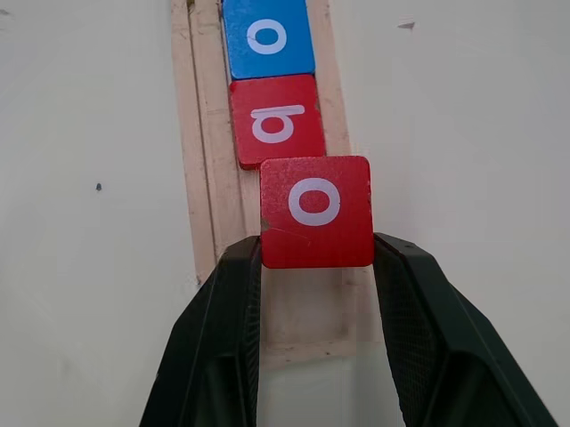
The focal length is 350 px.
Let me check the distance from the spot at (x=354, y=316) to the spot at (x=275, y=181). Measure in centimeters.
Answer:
Just about 6.7 cm.
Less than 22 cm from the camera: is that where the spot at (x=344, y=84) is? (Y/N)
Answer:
Y
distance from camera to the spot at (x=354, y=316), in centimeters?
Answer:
Its depth is about 13.2 cm.
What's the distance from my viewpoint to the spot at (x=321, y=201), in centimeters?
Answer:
I'd estimate 9.3 cm.
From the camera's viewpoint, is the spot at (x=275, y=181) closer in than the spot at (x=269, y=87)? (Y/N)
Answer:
Y
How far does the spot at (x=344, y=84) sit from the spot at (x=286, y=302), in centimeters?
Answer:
Around 8.9 cm.
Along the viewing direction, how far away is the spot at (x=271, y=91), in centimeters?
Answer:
About 12.8 cm.
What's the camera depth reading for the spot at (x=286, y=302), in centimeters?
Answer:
Looks like 13.0 cm.
